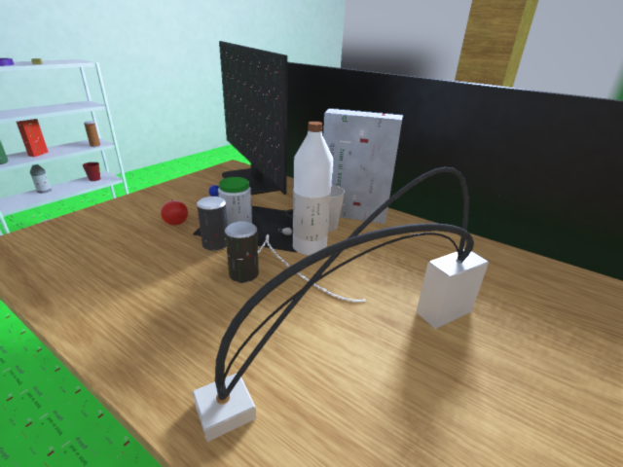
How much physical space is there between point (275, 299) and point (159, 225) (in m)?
0.45

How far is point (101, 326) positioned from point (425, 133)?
103.4cm

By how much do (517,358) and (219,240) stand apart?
2.185ft

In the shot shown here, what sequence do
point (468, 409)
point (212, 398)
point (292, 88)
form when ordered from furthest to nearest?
point (292, 88) > point (468, 409) > point (212, 398)

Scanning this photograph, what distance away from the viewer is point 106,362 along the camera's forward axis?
59.8cm

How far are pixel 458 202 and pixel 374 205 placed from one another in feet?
1.14

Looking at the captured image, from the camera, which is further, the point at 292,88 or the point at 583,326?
the point at 292,88

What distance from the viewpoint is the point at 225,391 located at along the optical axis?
0.51 metres

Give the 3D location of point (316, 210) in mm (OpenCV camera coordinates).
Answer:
(12, -53, 839)

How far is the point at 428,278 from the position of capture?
0.68m

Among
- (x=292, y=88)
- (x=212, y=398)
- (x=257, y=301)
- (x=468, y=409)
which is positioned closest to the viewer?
(x=257, y=301)

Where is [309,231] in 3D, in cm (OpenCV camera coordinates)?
(-0.6, -0.6, 86.4)

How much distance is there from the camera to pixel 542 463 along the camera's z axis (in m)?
0.49

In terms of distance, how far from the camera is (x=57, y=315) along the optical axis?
68.5cm

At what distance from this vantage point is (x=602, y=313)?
75.3 centimetres

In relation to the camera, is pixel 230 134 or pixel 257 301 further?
pixel 230 134

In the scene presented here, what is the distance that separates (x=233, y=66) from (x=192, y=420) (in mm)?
1078

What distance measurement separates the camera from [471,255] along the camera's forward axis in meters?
0.69

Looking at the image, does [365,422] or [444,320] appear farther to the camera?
[444,320]

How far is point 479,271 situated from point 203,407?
20.56 inches

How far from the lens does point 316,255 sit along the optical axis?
47.7 cm

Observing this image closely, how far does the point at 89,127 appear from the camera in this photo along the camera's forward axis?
6.465ft

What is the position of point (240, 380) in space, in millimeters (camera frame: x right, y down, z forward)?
(-106, 221, 543)
